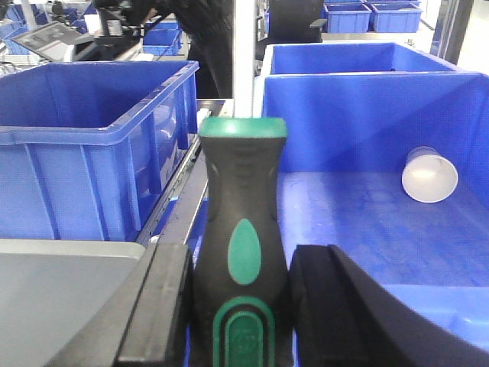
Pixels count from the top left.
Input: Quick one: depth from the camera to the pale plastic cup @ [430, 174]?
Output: 22.0 inches
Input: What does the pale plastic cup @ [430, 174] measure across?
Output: 3.1 inches
